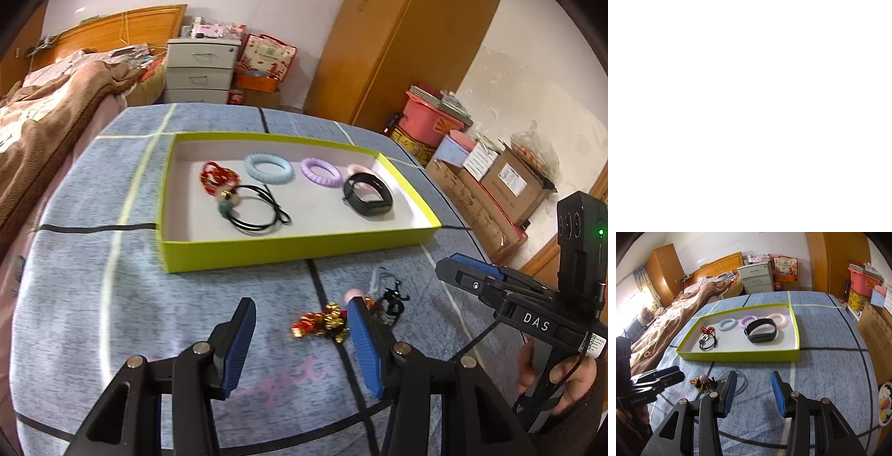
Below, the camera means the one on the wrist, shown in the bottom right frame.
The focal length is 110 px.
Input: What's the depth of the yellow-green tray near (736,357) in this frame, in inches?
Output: That's 7.0 in.
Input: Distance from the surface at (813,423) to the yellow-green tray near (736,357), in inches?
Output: Around 6.2 in.
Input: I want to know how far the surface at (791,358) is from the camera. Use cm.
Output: The camera is 16.1 cm from the surface at (791,358).
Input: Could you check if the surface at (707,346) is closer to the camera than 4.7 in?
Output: no
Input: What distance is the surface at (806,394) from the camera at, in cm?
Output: About 12.8 cm from the camera.
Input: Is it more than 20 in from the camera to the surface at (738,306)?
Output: no
